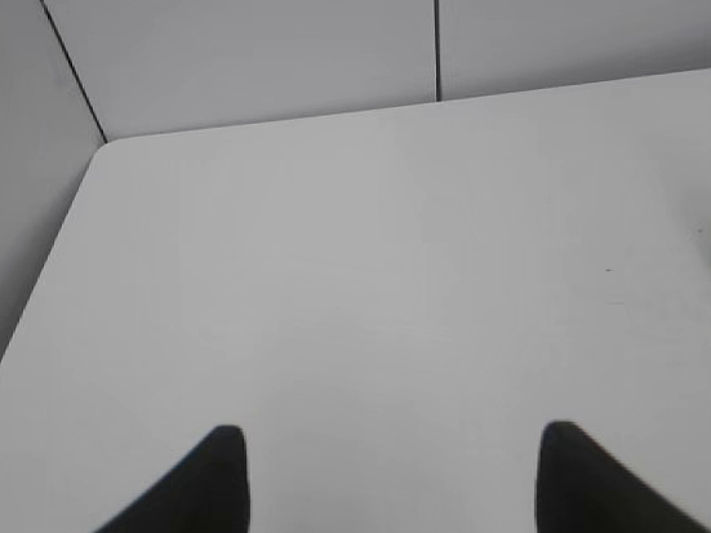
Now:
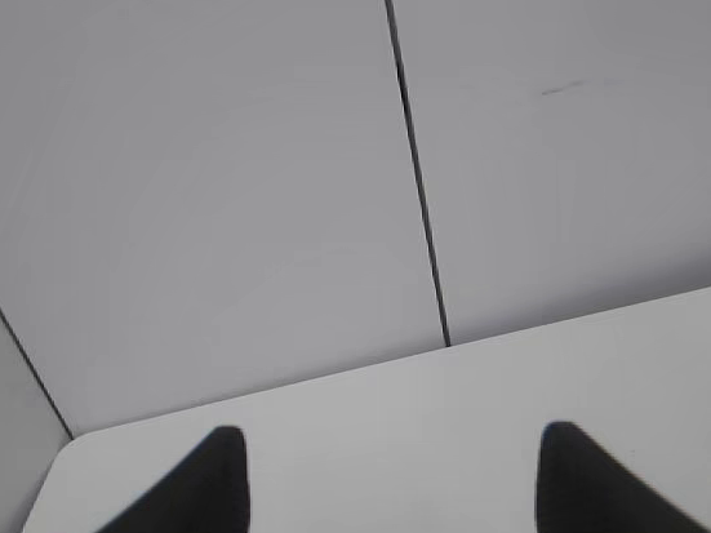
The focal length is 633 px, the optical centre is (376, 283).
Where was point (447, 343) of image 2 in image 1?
[438, 97]
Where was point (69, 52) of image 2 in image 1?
out of view
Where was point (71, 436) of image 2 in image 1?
[105, 139]
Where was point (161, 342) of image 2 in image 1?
[185, 60]
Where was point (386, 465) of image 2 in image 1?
[375, 176]
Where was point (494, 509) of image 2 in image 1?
[457, 208]
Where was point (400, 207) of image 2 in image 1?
out of view
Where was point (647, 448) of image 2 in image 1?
[585, 176]
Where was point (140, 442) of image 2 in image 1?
[164, 148]
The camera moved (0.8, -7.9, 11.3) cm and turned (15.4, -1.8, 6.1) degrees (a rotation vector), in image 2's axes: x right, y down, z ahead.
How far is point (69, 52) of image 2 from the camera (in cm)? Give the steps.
Same point in image 1: out of view, so can't triangulate
Depth by eye ≈ 45.6 cm
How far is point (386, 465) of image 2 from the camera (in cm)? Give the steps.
Same point in image 1: (375, 176)
Lens distortion: small
With the camera's turn undone = (375, 176) rotated by (-15.4, 1.8, -6.1) degrees = (393, 347)
Shift in y = 347 − 465 = -118 px
Pixels from centre = 347 − 283 = 64 px
Depth = (focal length × move down − pixels from centre × move ahead) ÷ shift = (633 × (-7.9) − 64 × 11.3) ÷ (-118) = (-5000.7 − 723.2) ÷ (-118) = -5723.9 ÷ (-118) = 48.5 cm
